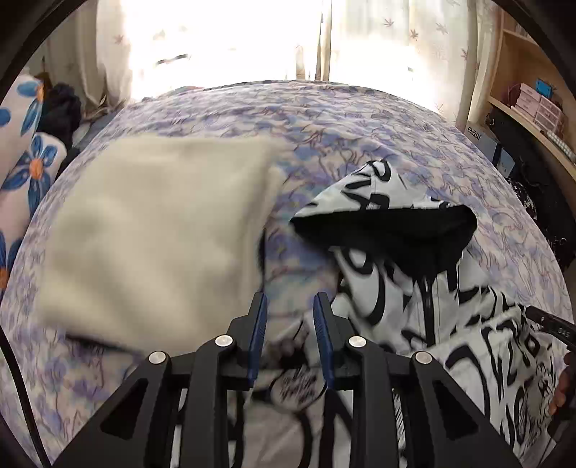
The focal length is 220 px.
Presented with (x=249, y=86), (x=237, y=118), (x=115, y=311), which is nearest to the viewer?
(x=115, y=311)

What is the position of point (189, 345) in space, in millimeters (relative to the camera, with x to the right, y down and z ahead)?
(-76, 80, 150)

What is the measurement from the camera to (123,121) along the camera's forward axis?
1.871 ft

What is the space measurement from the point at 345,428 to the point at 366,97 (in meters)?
0.943

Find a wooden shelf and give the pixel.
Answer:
[522,57]

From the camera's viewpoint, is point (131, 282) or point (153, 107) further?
point (153, 107)

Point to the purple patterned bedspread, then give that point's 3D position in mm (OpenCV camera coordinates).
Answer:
(324, 119), at (97, -319, 500)

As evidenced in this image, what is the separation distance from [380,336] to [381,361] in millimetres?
150

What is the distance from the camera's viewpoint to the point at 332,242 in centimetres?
24.6

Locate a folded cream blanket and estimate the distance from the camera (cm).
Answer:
[155, 230], 18.9 cm

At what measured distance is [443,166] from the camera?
0.422 metres

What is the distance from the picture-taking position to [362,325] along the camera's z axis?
0.198m

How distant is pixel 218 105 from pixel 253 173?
1.823ft

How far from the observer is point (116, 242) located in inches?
6.52

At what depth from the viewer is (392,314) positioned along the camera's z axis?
201 millimetres

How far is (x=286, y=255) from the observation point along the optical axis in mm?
275

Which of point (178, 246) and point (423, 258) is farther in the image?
point (423, 258)

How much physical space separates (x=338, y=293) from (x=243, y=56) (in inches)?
42.32

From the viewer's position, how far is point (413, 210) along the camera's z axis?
24.7 cm

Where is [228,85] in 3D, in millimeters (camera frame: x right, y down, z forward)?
(-260, -704, 778)
